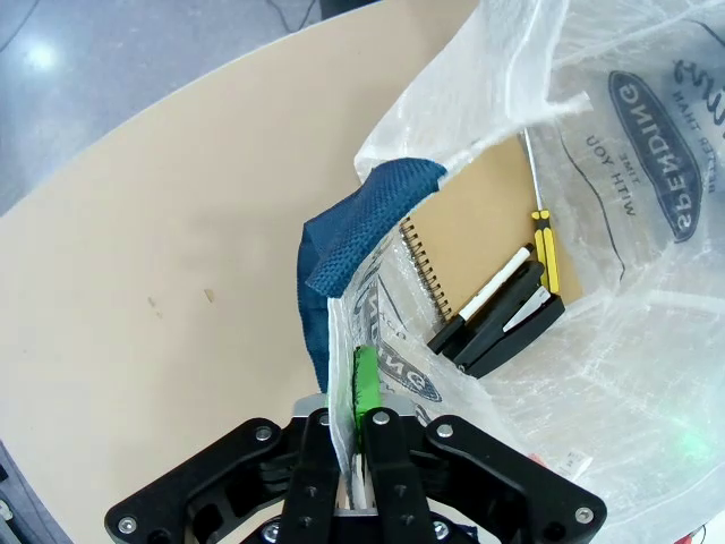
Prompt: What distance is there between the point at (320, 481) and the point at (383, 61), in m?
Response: 0.379 m.

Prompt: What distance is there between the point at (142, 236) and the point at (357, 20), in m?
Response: 0.298 m.

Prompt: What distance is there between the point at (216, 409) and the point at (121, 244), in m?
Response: 0.184 m.

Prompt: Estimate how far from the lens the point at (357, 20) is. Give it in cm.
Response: 34.7 cm.

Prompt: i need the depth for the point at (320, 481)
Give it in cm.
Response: 8.7 cm.

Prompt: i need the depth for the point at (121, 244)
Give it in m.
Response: 0.340 m.

